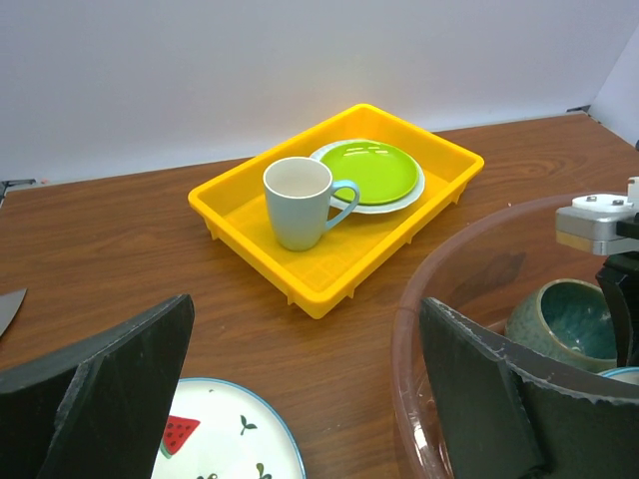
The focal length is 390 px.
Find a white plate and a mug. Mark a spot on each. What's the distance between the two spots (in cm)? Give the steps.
White plate: at (236, 438), depth ~ 32.7 cm
Mug: at (301, 185), depth ~ 50.0 cm
Difference across the image ~ 24.4 cm
Depth difference = 50.0 - 32.7 = 17.3 cm
Total distance = sqrt(difference across the image**2 + depth difference**2) = sqrt(24.4**2 + 17.3**2) = 29.9 cm
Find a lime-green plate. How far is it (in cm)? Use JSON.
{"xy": [384, 174], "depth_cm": 59.0}
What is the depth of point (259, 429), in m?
0.329
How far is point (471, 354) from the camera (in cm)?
9.6
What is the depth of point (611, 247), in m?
0.225
